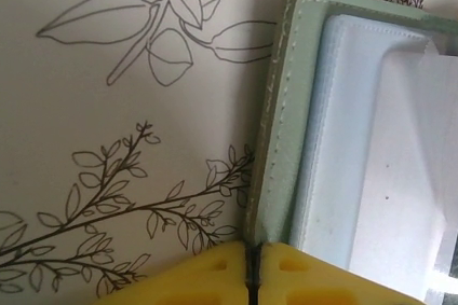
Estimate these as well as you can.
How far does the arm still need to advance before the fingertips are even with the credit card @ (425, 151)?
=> Something like 2.5 centimetres.
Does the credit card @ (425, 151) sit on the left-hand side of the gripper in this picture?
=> Nope.
